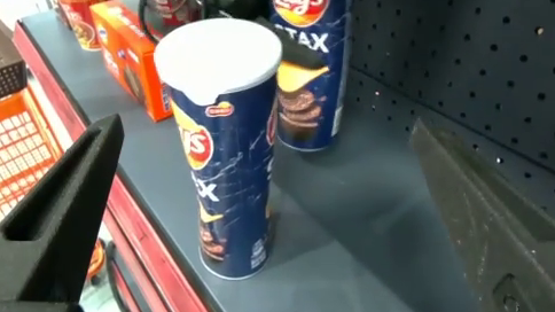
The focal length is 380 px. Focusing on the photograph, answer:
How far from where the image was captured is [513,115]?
365 mm

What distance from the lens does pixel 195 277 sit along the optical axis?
333mm

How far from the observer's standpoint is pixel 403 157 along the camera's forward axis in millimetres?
439

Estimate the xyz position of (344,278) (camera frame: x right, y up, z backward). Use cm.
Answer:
(5.7, -10.6, -34.2)

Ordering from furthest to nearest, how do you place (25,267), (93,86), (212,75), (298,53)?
(93,86) → (298,53) → (212,75) → (25,267)

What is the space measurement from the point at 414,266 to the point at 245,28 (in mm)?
259

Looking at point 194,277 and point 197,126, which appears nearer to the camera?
point 197,126

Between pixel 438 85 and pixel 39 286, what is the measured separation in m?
0.406

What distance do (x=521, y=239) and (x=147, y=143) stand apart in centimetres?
42.4

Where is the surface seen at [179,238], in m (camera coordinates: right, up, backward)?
(-0.094, -0.078, -0.357)

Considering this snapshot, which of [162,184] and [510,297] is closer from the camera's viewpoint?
[510,297]

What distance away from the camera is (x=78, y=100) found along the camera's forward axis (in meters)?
0.515

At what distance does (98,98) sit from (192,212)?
0.855 ft

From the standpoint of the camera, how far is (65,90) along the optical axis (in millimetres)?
534

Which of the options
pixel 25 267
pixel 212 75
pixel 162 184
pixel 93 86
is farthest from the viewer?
pixel 93 86

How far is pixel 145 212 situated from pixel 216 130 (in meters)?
0.220

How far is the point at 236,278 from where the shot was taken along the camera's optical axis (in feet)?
1.079

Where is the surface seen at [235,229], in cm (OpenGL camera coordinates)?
(-3.0, -5.2, -26.9)

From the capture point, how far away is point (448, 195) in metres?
0.105

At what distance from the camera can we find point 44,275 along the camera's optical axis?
69mm

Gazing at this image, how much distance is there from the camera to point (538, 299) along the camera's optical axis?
0.246 feet

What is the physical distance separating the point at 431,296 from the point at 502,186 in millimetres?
276
